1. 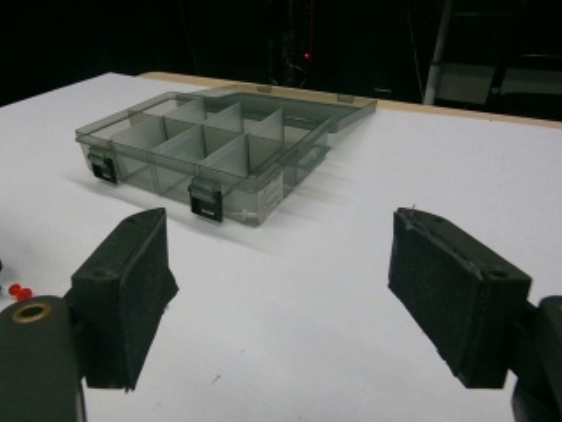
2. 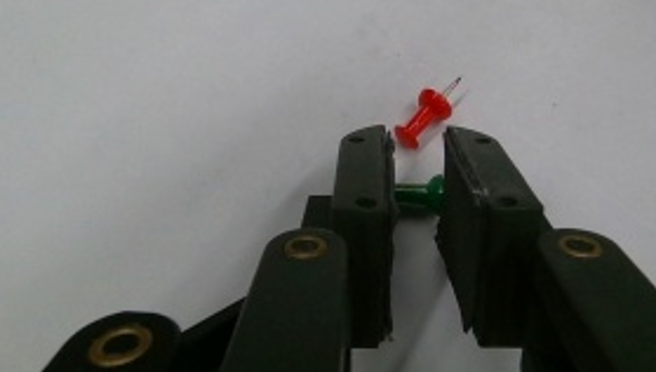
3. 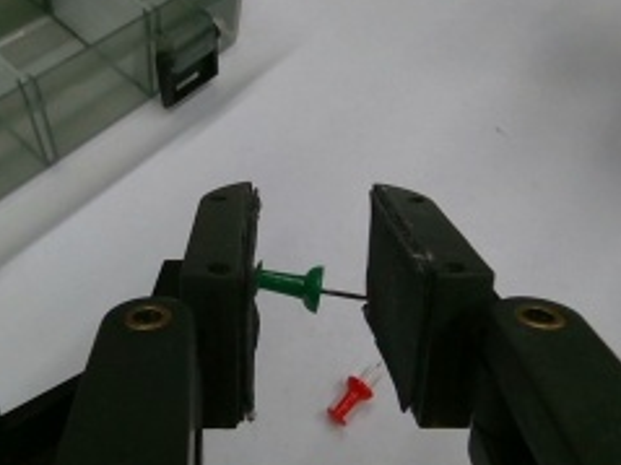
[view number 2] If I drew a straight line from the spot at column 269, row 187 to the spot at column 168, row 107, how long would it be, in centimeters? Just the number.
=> 3
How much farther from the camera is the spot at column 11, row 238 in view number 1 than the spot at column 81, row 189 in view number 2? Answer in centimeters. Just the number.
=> 15
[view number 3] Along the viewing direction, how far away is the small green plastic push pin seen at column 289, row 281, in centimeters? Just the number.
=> 10
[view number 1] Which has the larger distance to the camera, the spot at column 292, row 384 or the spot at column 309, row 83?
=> spot at column 309, row 83
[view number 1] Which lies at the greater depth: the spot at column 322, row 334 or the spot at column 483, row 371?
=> spot at column 322, row 334
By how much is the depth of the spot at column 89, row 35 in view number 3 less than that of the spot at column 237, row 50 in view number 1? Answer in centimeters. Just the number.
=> 146
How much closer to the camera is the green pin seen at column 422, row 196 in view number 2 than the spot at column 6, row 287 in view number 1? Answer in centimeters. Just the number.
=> 12
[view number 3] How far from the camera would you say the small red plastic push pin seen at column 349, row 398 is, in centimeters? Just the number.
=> 17
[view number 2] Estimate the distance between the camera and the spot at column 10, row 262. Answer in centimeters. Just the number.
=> 11
